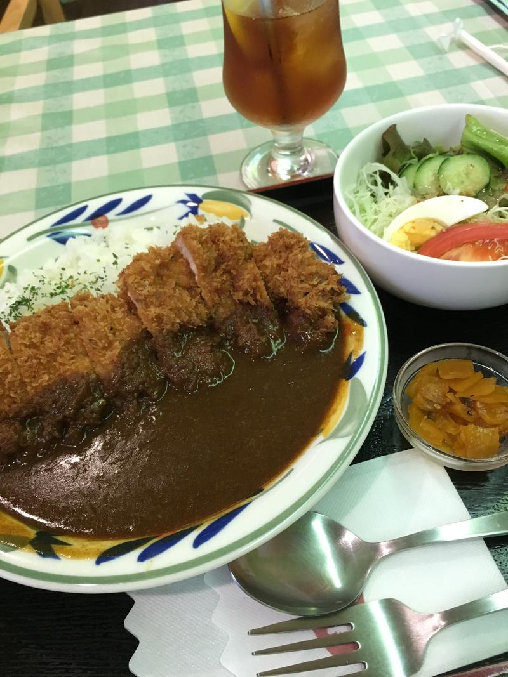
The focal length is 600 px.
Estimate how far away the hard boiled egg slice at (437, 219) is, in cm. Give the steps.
Edges: (388, 242), (471, 197)
True size ≈ 5.5 cm
Size in the image = √((471 − 388)² + (242 − 197)²) = 94 px
Distance = focal length × true size / size in the image = 600 × 5.5 / 94 = 35.1 cm
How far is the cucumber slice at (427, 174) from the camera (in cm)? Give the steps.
Edges: (431, 156), (426, 198)
True size ≈ 2.6 cm
Size in the image = √((431 − 426)² + (198 − 156)²) = 42 px
Distance = focal length × true size / size in the image = 600 × 2.6 / 42 = 37.1 cm
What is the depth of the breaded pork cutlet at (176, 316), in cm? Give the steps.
Edges: (142, 252), (212, 386)
True size ≈ 8.6 cm
Size in the image = √((212 − 142)² + (386 − 252)²) = 151 px
Distance = focal length × true size / size in the image = 600 × 8.6 / 151 = 34.2 cm
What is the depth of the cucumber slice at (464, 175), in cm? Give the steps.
Edges: (438, 175), (490, 175)
True size ≈ 3.2 cm
Size in the image = 490 − 438 = 52 px
Distance = focal length × true size / size in the image = 600 × 3.2 / 52 = 36.9 cm
